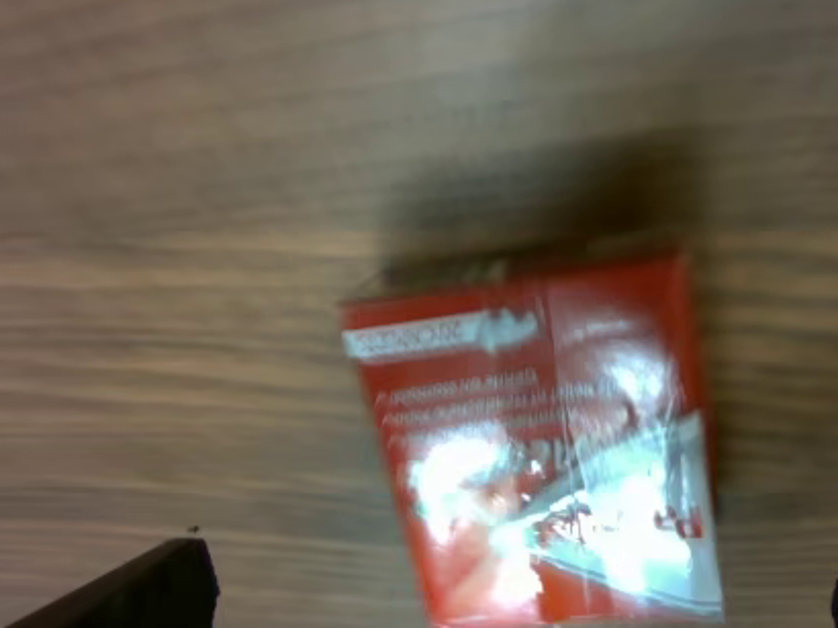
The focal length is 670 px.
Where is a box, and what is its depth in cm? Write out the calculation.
Position in the image: (524, 354)
Edges: (388, 462), (705, 427)
Size in the image = √((705 - 388)² + (462 - 427)²) = 319 px
Real size ≈ 6.7 cm
Distance from the camera = focal length × real size / size in the image = 670 × 6.7 / 319 = 14.1 cm
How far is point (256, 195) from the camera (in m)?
0.16
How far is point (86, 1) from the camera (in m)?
0.14
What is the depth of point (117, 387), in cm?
18.2
